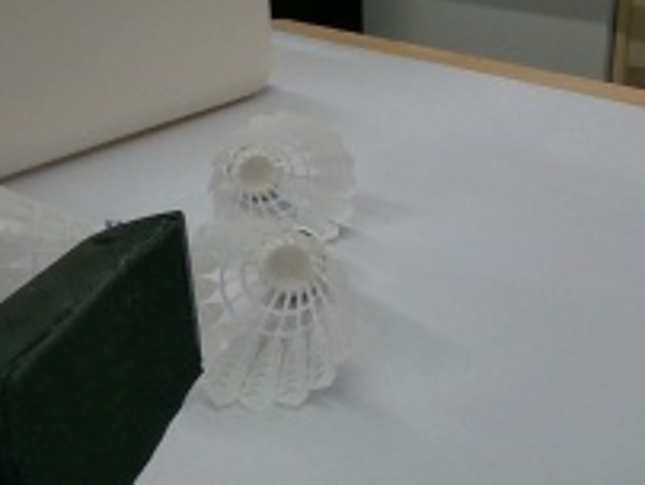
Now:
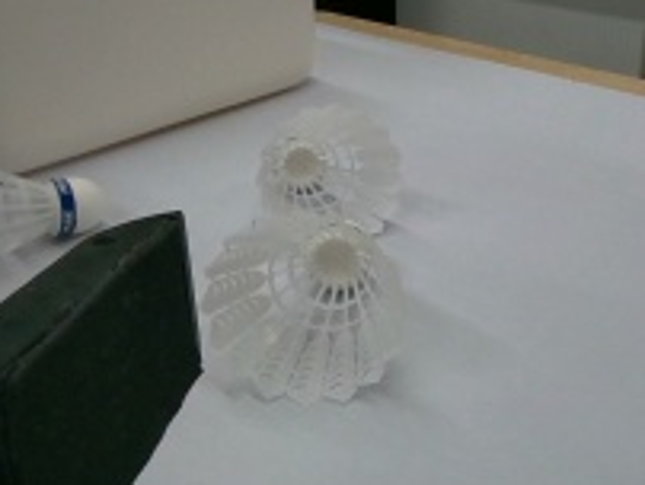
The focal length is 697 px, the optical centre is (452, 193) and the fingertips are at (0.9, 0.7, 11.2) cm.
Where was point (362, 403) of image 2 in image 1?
[314, 407]
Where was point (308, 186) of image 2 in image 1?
[263, 193]
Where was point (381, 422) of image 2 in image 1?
[334, 426]
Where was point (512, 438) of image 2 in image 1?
[467, 437]
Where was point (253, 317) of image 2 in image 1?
[205, 325]
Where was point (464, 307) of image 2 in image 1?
[419, 310]
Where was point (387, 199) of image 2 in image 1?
[342, 204]
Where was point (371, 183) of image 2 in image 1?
[326, 189]
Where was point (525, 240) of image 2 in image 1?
[482, 243]
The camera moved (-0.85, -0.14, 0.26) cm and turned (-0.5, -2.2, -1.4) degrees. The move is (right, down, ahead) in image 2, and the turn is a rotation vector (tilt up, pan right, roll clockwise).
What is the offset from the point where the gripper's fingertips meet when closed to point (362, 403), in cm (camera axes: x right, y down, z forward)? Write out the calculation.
In image 1: (314, 407)
Lens distortion: small
With the camera's turn undone = (314, 407) rotated by (0.5, 2.2, 1.4) degrees = (337, 396)
Parallax in x = 337 - 362 = -25 px
Pixels from centre = 337 - 452 = -115 px
Depth = (focal length × move right - pixels from centre × move ahead) / parallax = (697 × (-0.85) - (-115) × 0.26) / (-25) = (-592.45 - (-29.9)) / (-25) = -562.55 / (-25) = 22.5 cm
Right of the camera = (x - centre x) × depth / focal length = (362 - 452) × 22.5 / 697 = -2.9 cm
Down from the camera = (y - centre y) × depth / focal length = (403 - 193) × 22.5 / 697 = 6.8 cm
Offset = (right, down, depth) - fingertips = (-2.9, 6.8, 22.5) - (0.9, 0.7, 11.2) = (-3.8, 6.1, 11.3) cm
Between the fingers? no
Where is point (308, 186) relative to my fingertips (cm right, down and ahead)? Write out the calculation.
In image 1: (263, 193)
Lens distortion: small, but the parallax is too slight for a reliable depth
Estimated depth ≈ 33.7 cm
Right of the camera = (x - centre x) × depth / focal length = (308 - 452) × 33.7 / 697 = -7.0 cm
Down from the camera = (y - centre y) × depth / focal length = (186 - 193) × 33.7 / 697 = -0.3 cm
Offset = (right, down, depth) - fingertips = (-7.0, -0.3, 33.7) - (0.9, 0.7, 11.2) = (-7.9, -1.0, 22.5) cm
Between the fingers? no
